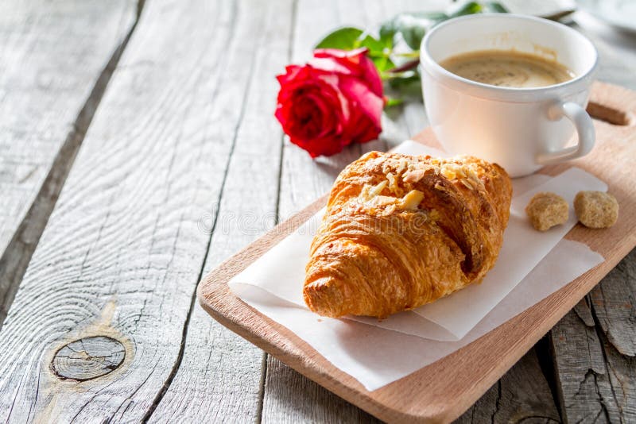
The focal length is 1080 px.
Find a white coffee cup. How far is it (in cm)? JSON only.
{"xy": [509, 109], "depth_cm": 56.6}
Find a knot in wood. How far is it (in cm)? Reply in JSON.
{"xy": [88, 358], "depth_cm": 50.9}
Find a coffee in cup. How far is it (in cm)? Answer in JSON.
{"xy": [508, 69], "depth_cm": 62.8}
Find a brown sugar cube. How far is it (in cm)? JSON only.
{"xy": [596, 209], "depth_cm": 55.4}
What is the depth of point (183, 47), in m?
0.798
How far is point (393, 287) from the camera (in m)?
0.487
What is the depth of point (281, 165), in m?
0.653
